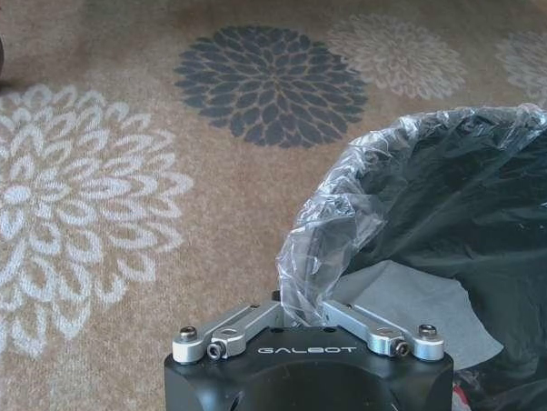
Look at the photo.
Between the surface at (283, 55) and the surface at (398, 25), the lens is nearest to the surface at (283, 55).
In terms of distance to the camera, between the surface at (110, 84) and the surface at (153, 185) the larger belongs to the surface at (110, 84).
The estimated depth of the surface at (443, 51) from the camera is 88.2 centimeters.
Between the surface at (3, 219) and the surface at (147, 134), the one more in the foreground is the surface at (3, 219).
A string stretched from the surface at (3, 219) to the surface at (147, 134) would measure 22.9 centimeters.
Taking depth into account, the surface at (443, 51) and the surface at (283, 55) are 42.1 centimeters apart.
